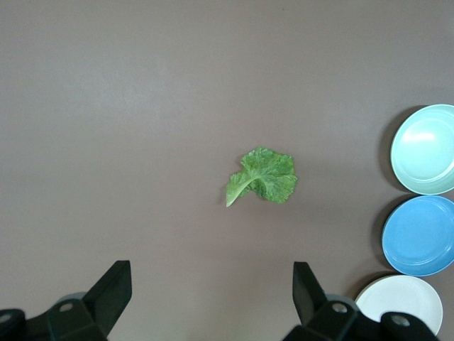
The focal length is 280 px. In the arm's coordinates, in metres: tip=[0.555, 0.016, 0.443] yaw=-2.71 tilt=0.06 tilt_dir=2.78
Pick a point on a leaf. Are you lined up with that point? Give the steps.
Leaf: at (267, 174)
Going straight down, the gripper lands at: (216, 175)
Error right in the image ≈ 0.110 m
Error up in the image ≈ 0.002 m
Image right, in the arm's axes = (cos(yaw), sin(yaw)) = (cos(-2.71), sin(-2.71)) = (-0.908, -0.418)
Image up, in the arm's axes = (-sin(yaw), cos(yaw)) = (0.418, -0.908)
Move = error right × image right + error up × image up = 0.110 × (-0.908, -0.418) + 0.002 × (0.418, -0.908) = (-0.099, -0.048) m
New position = tip + move = (0.555, 0.016) + (-0.099, -0.048) = (0.456, -0.032) m
Distance to move = √((-0.099)² + (-0.048)²) = 0.110 m
Lined up (within 0.02 m)? 0.110 ≥ 0.02, so no
